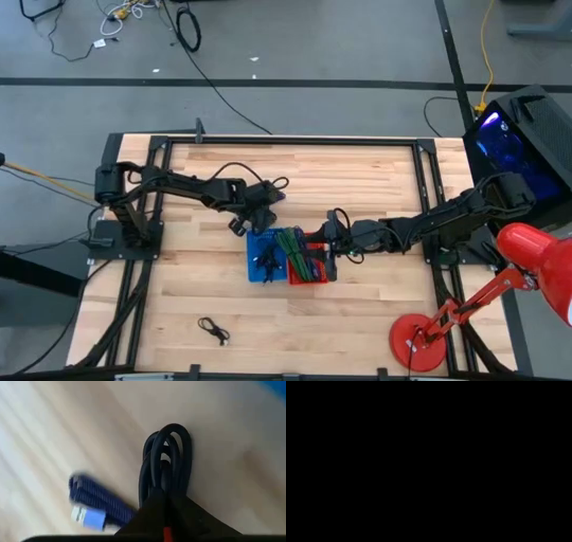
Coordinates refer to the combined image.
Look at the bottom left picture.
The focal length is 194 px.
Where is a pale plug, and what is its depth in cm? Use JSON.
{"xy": [93, 511], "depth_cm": 14.6}
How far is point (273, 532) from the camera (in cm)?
11.2
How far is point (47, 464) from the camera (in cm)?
18.5
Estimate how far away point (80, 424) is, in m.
0.159
